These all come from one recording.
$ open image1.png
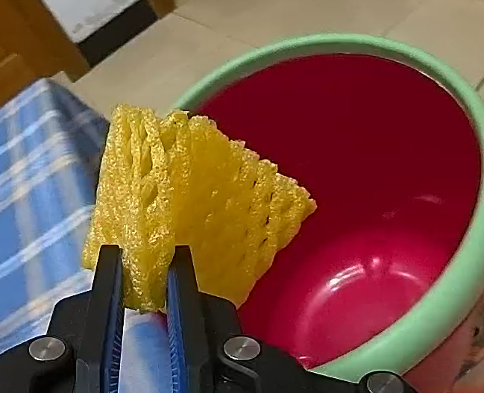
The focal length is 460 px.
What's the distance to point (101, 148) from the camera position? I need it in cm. 47.0 centimetres.
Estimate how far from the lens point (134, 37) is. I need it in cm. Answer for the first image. 180.9 centimetres.
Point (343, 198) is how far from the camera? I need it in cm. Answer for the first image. 41.0 centimetres.
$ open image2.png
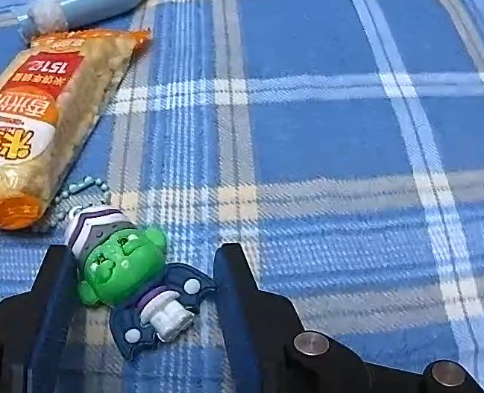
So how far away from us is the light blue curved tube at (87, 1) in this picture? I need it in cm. 18.0 centimetres.
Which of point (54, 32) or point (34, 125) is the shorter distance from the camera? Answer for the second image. Point (34, 125).
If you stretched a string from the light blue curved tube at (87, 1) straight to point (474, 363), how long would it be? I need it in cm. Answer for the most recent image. 20.1 centimetres.
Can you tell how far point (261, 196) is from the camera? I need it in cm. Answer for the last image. 14.6 centimetres.
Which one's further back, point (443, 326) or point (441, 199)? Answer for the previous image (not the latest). Point (441, 199).
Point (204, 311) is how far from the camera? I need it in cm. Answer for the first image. 8.8 centimetres.
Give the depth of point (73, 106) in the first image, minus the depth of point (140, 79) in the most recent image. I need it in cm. 28.4 centimetres.
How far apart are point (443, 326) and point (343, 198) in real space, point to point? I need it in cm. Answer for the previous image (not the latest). 25.5 centimetres.
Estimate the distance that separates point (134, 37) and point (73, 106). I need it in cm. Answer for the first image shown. 148.9 centimetres.
